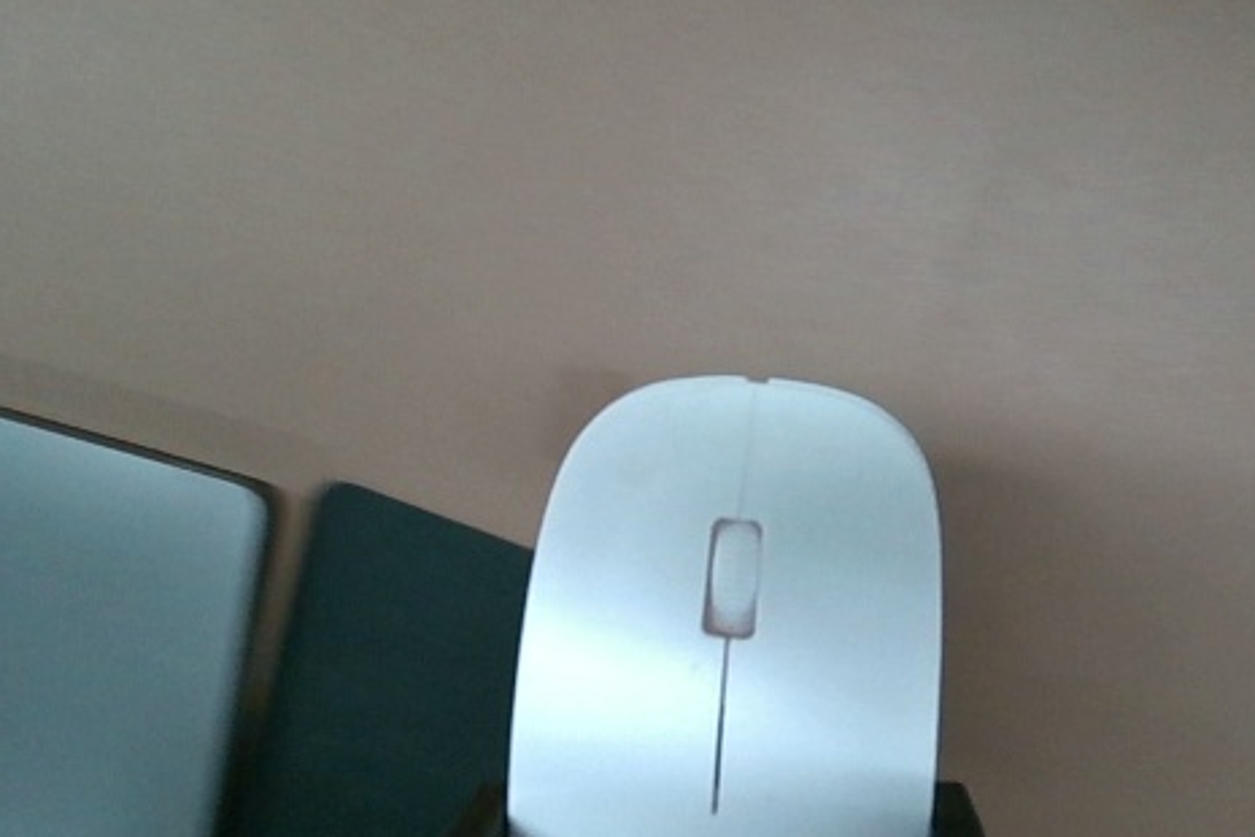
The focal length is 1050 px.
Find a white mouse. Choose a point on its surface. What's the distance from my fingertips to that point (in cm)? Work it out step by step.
Where the fingertips would meet: pixel (717, 834), depth: about 16.4 cm
White mouse: pixel (730, 668), depth: about 14.1 cm
Forward = object depth - fingertip depth = 14.1 - 16.4 = -2.3 cm
Right of the fingertips: about 0.3 cm
Down from the fingertips: about -3.1 cm
Straight-line distance = sqrt(forward^2 + right^2 + down^2) = sqrt((-2.3)^2 + 0.3^2 + (-3.1)^2) = 3.9 cm
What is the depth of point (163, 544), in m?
0.32
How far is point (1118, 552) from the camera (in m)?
0.29
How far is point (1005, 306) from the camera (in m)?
0.29
